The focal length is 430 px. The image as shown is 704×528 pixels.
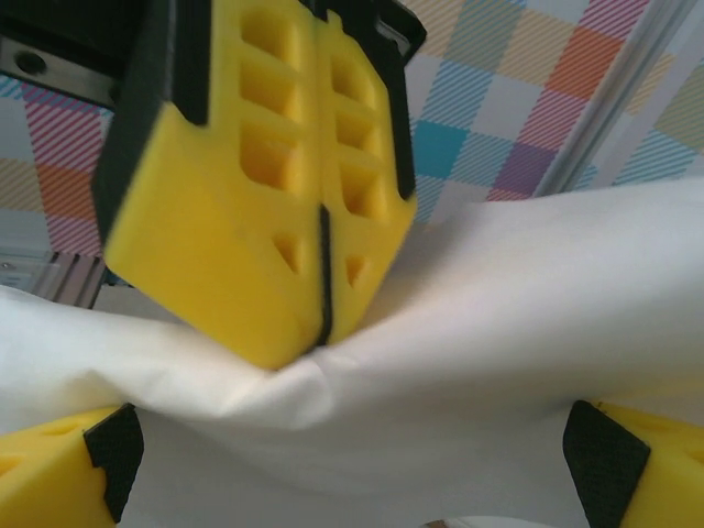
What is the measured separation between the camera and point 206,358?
0.262ft

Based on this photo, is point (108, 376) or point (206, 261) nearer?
point (206, 261)

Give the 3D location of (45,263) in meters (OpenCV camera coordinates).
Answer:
(-0.471, -0.003, 0.670)

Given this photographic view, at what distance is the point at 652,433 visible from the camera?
2.88 inches

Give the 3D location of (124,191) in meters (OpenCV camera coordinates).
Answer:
(-0.033, -0.011, 0.064)

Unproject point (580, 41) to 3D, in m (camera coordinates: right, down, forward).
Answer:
(0.330, -0.317, 0.605)

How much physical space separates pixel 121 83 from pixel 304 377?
91 mm

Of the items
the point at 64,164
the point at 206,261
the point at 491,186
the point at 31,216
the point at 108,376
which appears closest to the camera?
the point at 206,261

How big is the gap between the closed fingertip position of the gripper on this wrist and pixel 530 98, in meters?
0.69

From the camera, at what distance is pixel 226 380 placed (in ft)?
0.25

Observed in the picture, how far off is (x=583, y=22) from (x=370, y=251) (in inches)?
27.23

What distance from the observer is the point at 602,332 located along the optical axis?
7.6cm

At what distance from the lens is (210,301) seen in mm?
66

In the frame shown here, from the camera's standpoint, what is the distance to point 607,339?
76 millimetres

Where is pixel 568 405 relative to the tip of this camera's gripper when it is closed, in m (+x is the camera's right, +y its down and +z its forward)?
(0.048, -0.004, 0.003)

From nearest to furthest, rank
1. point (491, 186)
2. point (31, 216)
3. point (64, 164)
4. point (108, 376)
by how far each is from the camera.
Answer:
point (108, 376), point (64, 164), point (31, 216), point (491, 186)

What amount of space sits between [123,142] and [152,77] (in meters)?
0.01

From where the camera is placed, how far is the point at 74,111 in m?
0.55

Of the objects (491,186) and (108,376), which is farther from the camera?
(491,186)

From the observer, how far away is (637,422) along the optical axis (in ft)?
0.26

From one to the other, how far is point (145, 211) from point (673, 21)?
775mm

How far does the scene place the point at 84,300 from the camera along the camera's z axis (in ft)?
2.09

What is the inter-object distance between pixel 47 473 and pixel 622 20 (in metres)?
0.78

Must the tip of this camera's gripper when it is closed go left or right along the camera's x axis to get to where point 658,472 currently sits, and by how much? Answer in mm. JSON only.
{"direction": "right", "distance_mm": 47}

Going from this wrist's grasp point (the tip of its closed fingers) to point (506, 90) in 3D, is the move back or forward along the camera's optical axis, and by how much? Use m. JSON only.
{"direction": "forward", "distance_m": 0.543}
